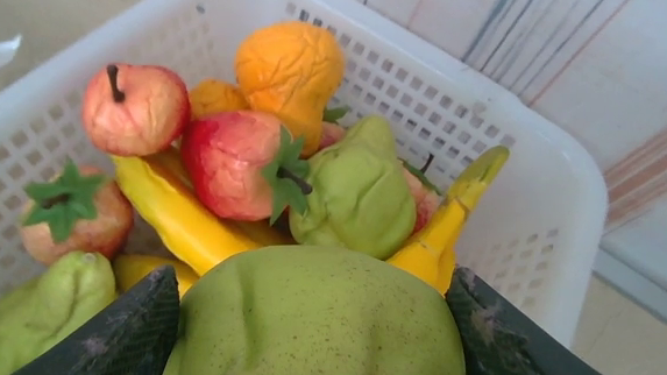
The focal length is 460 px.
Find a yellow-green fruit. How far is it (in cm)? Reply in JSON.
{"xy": [299, 332], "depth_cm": 7.7}
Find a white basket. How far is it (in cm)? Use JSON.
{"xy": [532, 235], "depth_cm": 22.9}
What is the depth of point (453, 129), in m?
0.280
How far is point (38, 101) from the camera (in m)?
0.219
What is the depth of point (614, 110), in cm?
28.8
